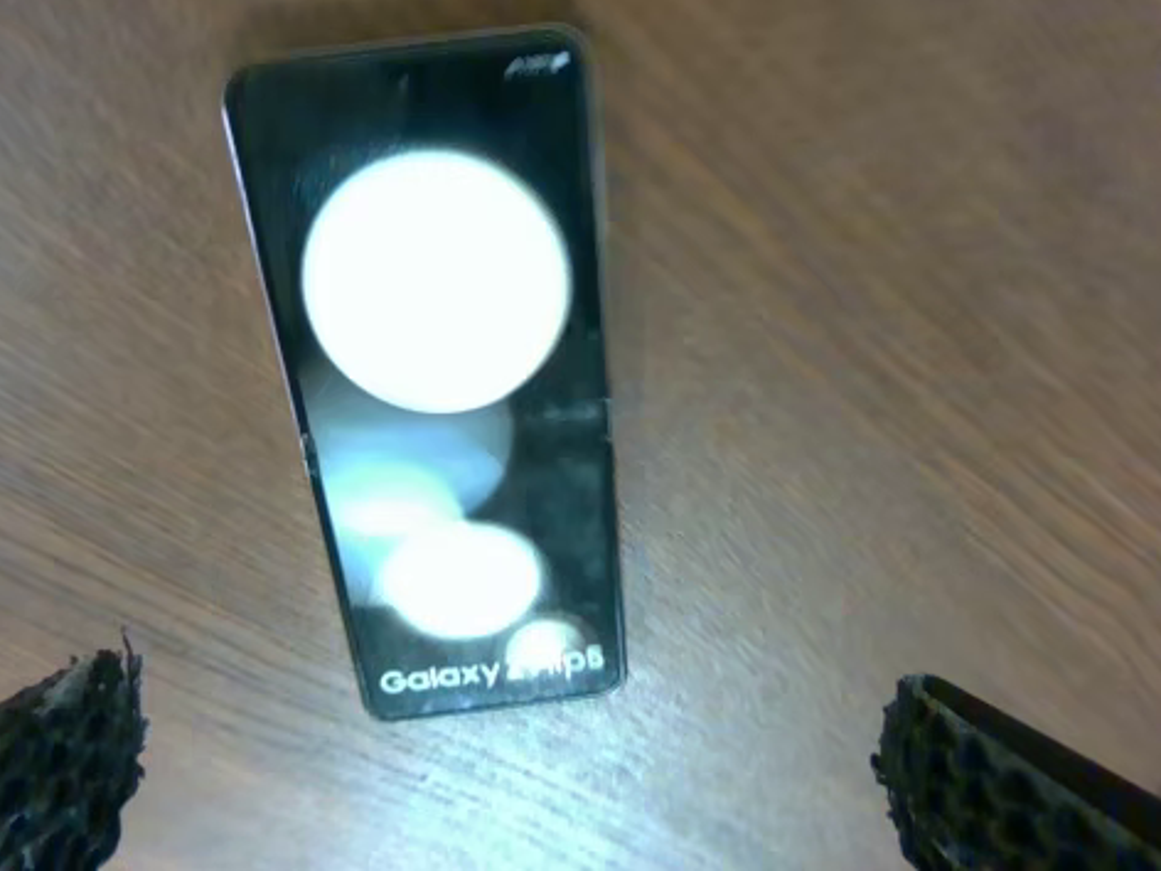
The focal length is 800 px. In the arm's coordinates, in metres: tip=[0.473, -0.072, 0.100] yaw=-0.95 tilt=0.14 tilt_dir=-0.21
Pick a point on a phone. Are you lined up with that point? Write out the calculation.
Phone: pixel (414, 146)
Spot straight below the gripper: (481, 420)
Offset right in the image ≈ -0.013 m
Offset up in the image ≈ 0.061 m
Image right, in the arm's axes = (cos(yaw), sin(yaw)) = (cos(-0.95), sin(-0.95)) = (0.582, -0.813)
Image up, in the arm's axes = (-sin(yaw), cos(yaw)) = (0.813, 0.582)
Move = offset right × image right + offset up × image up = -0.013 × (0.582, -0.813) + 0.061 × (0.813, 0.582) = (0.042, 0.046) m
New position = tip + move = (0.473, -0.072) + (0.042, 0.046) = (0.515, -0.026) m
Length of the move = √(0.042² + 0.046²) = 0.062 m
Lined up (within 0.02 m)? 0.062 ≥ 0.02, so no
